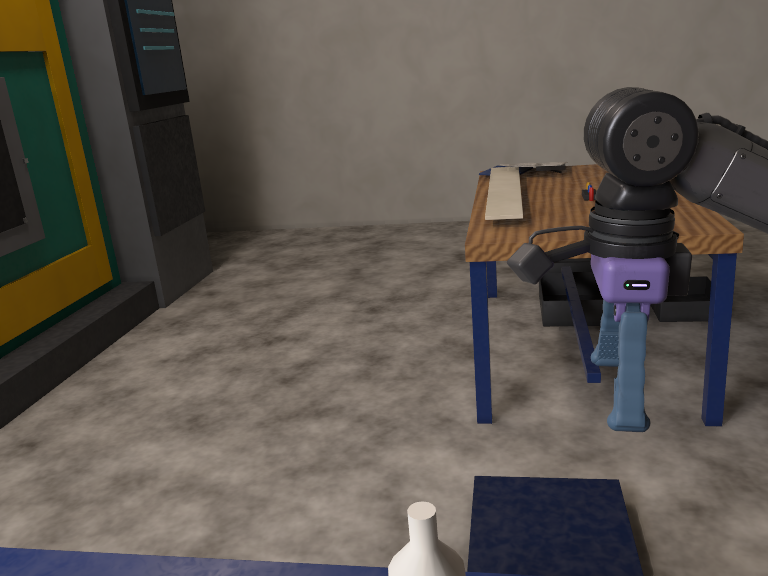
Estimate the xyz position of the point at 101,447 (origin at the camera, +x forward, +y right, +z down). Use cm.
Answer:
(327.9, -136.6, 77.1)

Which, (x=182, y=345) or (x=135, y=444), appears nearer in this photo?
(x=135, y=444)

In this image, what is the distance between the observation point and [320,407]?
3.47 metres

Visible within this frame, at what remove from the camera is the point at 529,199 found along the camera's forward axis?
3.60 metres

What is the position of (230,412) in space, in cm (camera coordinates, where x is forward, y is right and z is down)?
(350.0, -79.2, 64.2)

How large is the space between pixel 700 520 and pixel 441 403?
4.298 feet

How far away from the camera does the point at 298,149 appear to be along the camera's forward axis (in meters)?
6.98

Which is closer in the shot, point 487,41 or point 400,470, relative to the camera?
point 400,470

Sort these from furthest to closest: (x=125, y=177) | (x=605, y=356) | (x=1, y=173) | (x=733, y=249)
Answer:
(x=125, y=177)
(x=1, y=173)
(x=733, y=249)
(x=605, y=356)

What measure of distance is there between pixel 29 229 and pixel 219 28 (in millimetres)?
3472

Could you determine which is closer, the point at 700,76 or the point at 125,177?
the point at 125,177

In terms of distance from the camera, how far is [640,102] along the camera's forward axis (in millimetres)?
473

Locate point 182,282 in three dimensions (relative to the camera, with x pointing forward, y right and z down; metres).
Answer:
(5.426, -1.611, -0.044)

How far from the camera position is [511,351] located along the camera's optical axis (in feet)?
12.79

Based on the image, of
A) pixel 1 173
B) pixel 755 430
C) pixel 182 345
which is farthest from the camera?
pixel 182 345

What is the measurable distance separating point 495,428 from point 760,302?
7.343 feet

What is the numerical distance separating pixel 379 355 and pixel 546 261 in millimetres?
3504

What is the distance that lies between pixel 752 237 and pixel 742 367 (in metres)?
2.53

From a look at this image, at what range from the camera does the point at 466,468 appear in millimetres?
2854

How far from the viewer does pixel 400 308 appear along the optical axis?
471.4 centimetres

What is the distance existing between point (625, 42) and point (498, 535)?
5.21 meters

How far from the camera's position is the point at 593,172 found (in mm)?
4157

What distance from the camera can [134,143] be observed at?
4.79 meters
